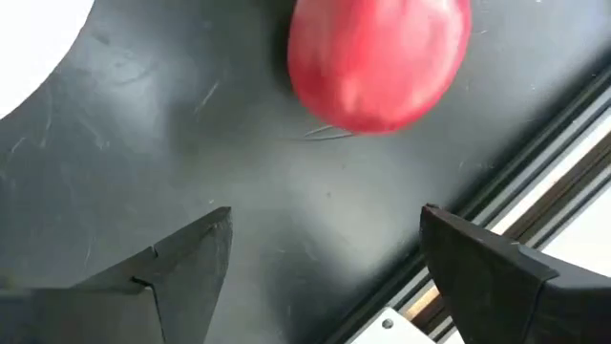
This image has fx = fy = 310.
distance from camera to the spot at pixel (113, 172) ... 16.9 cm
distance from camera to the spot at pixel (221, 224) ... 9.2 cm
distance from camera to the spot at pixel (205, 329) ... 8.4 cm
